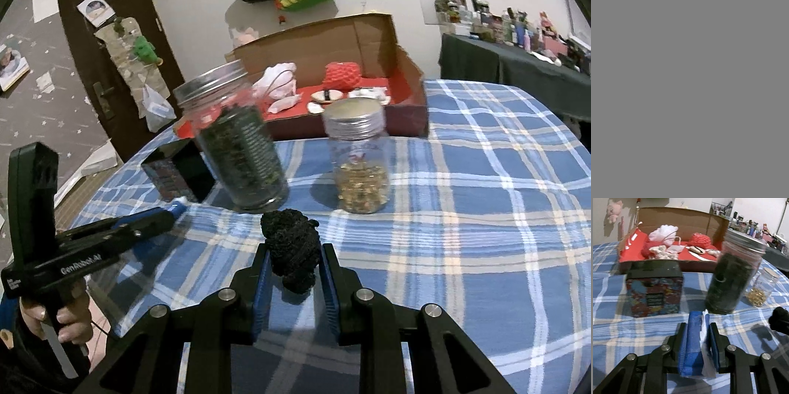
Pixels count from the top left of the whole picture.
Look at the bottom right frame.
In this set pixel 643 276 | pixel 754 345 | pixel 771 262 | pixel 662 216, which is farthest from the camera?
pixel 771 262

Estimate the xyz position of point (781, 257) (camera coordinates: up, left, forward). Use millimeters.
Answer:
(434, -993, 936)

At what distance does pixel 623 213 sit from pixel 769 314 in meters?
1.460

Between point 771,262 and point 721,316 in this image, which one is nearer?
point 721,316

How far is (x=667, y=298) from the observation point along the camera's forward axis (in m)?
0.144

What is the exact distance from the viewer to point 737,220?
103.5 centimetres

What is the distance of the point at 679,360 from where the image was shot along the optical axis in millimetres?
72

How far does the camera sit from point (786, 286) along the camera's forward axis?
345 millimetres

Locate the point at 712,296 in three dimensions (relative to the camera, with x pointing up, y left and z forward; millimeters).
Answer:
(0, -32, 175)

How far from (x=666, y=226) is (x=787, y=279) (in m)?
0.540

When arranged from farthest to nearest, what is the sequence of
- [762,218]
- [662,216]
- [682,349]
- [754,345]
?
[762,218] > [662,216] > [754,345] > [682,349]

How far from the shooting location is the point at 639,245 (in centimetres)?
29.5

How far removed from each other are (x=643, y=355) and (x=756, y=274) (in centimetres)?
38.9

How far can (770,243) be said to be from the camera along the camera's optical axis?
1160 mm

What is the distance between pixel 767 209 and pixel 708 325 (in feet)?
6.648

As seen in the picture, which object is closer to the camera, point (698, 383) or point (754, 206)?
point (698, 383)

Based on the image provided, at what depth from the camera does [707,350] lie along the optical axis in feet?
0.322

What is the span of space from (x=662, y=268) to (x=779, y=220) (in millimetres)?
2292

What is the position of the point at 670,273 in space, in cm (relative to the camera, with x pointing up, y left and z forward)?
(2.6, 2.4, 13.1)

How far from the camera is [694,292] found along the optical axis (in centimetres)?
21.5

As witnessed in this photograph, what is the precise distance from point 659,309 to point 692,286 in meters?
0.093

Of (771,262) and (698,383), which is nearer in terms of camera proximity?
(698,383)

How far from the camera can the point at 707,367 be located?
8.7 cm
